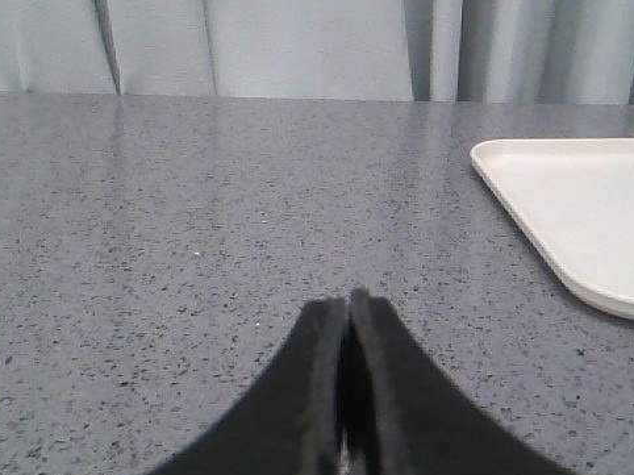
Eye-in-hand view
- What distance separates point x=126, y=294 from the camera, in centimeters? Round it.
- 29 centimeters.
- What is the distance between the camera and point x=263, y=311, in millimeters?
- 283 millimeters.
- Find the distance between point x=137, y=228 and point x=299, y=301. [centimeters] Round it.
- 11 centimeters.
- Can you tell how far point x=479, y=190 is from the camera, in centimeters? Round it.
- 41 centimeters.
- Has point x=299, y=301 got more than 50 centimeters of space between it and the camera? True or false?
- False.
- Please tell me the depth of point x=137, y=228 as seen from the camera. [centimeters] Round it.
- 35 centimeters.
